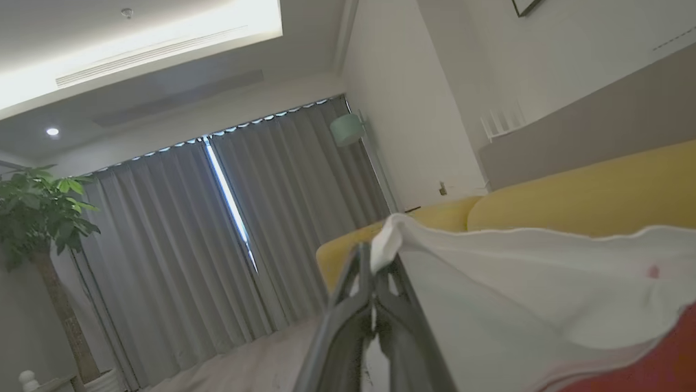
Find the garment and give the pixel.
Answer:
(673, 376)

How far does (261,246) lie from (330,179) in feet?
3.14

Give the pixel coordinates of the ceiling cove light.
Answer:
(104,46)

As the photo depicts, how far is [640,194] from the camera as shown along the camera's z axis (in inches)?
25.51

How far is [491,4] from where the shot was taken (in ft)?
5.37

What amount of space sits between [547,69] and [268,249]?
107.54 inches

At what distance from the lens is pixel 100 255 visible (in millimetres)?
3134

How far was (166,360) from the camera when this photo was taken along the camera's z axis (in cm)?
306.8

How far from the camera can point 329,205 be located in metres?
3.45

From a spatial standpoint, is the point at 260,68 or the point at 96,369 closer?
the point at 96,369

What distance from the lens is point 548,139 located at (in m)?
1.23

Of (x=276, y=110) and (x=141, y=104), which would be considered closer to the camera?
(x=141, y=104)

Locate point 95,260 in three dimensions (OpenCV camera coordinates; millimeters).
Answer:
(-2315, 597, 3121)

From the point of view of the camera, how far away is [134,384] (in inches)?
117.86

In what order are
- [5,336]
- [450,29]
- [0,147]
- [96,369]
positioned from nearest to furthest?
[450,29], [5,336], [96,369], [0,147]

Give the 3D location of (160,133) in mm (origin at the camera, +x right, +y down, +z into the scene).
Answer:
(-1769, -590, 3334)

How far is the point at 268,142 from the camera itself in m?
3.46

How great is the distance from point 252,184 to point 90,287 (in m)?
1.73

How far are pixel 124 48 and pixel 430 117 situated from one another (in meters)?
2.15
